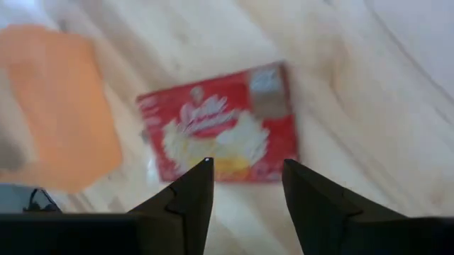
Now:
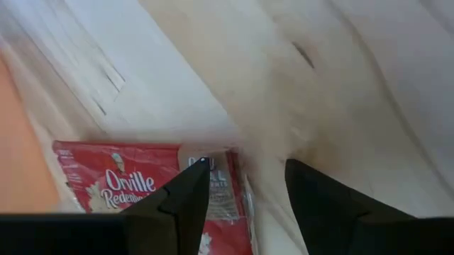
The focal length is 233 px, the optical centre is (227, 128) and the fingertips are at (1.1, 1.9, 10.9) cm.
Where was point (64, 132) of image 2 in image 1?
[135, 89]
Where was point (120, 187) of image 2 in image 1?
[192, 118]
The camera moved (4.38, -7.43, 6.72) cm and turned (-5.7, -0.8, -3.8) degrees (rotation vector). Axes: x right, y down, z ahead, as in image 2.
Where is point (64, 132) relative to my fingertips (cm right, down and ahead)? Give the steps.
In image 1: (135, 89)
Lens distortion: small
Corrected for the turn = (135, 89) rotated by (5.7, 0.8, 3.8) degrees = (140, 59)
Shift in x = 140 - 64 = 76 px
Pixels from centre = 140 - 227 = -87 px
Depth = (focal length · move right - pixels from centre · move ahead) / shift = (233 · 4.38 - (-87) · 6.72) / 76 = (1020.54 - (-584.64)) / 76 = 1605.18 / 76 = 21.1 cm
Right of the camera ≈ -15.0 cm
Down from the camera ≈ 0.3 cm
From the fingertips = (right, down, depth) - fingertips = (-15.0, 0.3, 21.1) - (1.1, 1.9, 10.9) = (-16.1, -1.6, 10.2) cm
Is that point where the fingertips would close? no
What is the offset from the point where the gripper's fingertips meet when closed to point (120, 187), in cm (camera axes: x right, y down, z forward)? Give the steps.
In image 1: (192, 118)
Lens distortion: small
Corrected for the turn = (192, 118) rotated by (5.7, 0.8, 3.8) degrees = (197, 92)
Shift in y = 92 - 187 = -95 px
Pixels from centre = 92 - 128 = -36 px
Depth = (focal length · move down - pixels from centre · move ahead) / shift = (233 · (-7.43) - (-36) · 6.72) / (-95) = (-1731.19 - (-241.92)) / (-95) = -1489.27 / (-95) = 15.7 cm
Right of the camera = (x - centre x) · depth / focal length = (120 - 227) · 15.7 / 233 = -7.2 cm
Down from the camera = (y - centre y) · depth / focal length = (187 - 128) · 15.7 / 233 = 4.0 cm
From the fingertips = (right, down, depth) - fingertips = (-7.2, 4.0, 15.7) - (1.1, 1.9, 10.9) = (-8.3, 2.1, 4.8) cm
Is that point where the fingertips would close? no
